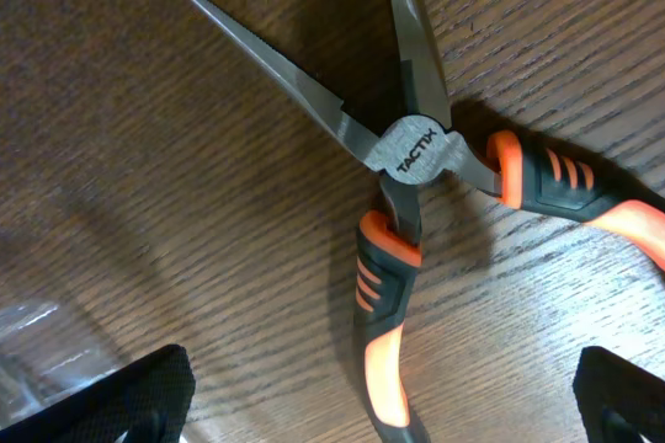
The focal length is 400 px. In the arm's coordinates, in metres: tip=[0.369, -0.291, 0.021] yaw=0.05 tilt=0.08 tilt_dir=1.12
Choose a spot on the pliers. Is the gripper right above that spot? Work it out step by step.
Pliers: at (542, 182)
Where the gripper would land: (379, 335)
Gap right in the image ~ 0.038 m
Gap up in the image ~ 0.042 m
Image right, in the arm's axes = (cos(yaw), sin(yaw)) = (cos(0.05), sin(0.05)) = (0.999, 0.050)
Image up, in the arm's axes = (-sin(yaw), cos(yaw)) = (-0.050, 0.999)
Move = gap right * image right + gap up * image up = 0.038 * (0.999, 0.050) + 0.042 * (-0.050, 0.999) = (0.036, 0.044) m
Target = tip + move = (0.369, -0.291) + (0.036, 0.044) = (0.405, -0.247) m
Length of the move = sqrt(0.036**2 + 0.044**2) = 0.057 m
Lined up (within 0.02 m)? 0.057 >= 0.02, so no
